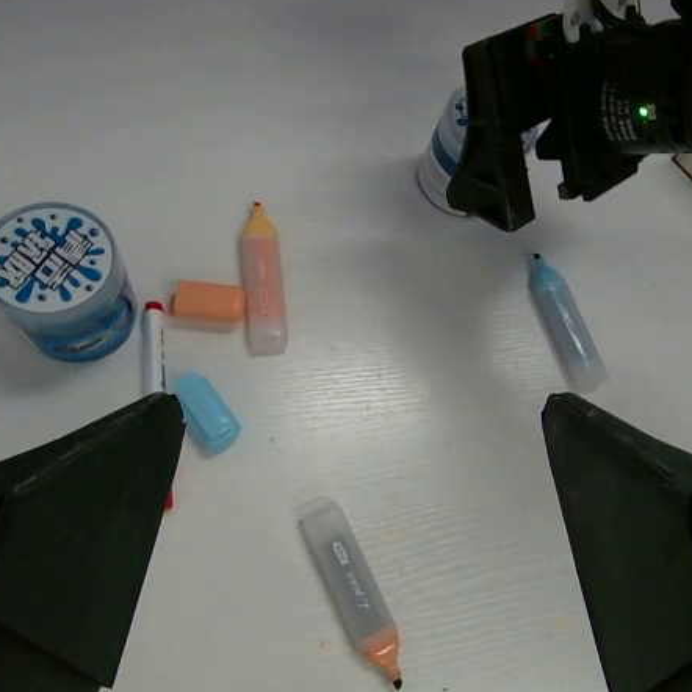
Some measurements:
Query: How far forward along the approach axis does the blue-lidded jar at pixel (52, 270) sit relative to the gripper's fingertips? Tell me briefly.
Result: Roughly 0.128 m.
Query: How far forward along the approach axis does the orange marker at pixel (260, 238) sit relative to the gripper's fingertips? Tell me briefly.
Result: Roughly 0.212 m.
Query: What side-to-side motion aligns the claw with the orange marker at pixel (260, 238)? Answer in a sentence.
Result: That's 0.072 m to the left.
Query: I need to center on the blue-lidded jar at pixel (52, 270). Shift left or right? Answer in a sentence.
Result: I'd say left.
